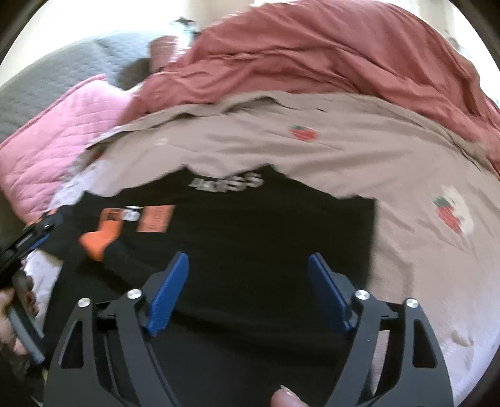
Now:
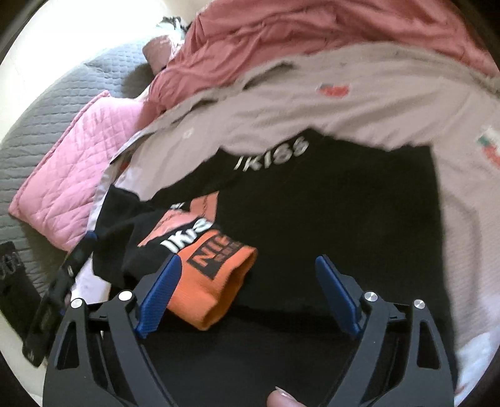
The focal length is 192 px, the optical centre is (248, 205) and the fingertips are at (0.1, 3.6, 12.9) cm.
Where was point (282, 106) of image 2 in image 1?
[251, 138]
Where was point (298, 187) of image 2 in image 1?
[243, 216]
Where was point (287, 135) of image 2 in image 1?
[247, 166]
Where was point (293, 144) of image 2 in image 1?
[249, 177]
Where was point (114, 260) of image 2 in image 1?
[68, 241]
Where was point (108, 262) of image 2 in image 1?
[63, 242]
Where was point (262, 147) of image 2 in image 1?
[222, 172]
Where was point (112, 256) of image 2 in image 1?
[68, 238]
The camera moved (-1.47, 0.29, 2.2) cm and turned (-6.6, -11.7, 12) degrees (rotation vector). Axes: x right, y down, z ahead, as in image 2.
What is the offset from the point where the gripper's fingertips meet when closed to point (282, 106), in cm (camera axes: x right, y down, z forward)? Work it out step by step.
In image 1: (251, 138)
Lens distortion: too large to triangulate
Estimated depth ~ 28.5 cm
Right of the camera ~ 5.6 cm
Down from the camera ~ -16.5 cm
From the fingertips = (right, down, depth) - fingertips = (5.6, -16.5, 28.5) - (0.1, 3.6, 12.9) = (5.5, -20.1, 15.6) cm
Between the fingers? no
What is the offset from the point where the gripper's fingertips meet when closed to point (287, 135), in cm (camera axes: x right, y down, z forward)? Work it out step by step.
In image 1: (247, 166)
Lens distortion: too large to triangulate
Estimated depth ~ 25.1 cm
Right of the camera ~ 5.5 cm
Down from the camera ~ -9.9 cm
From the fingertips = (right, down, depth) - fingertips = (5.5, -9.9, 25.1) - (0.1, 3.6, 12.9) = (5.4, -13.5, 12.2) cm
Between the fingers? no
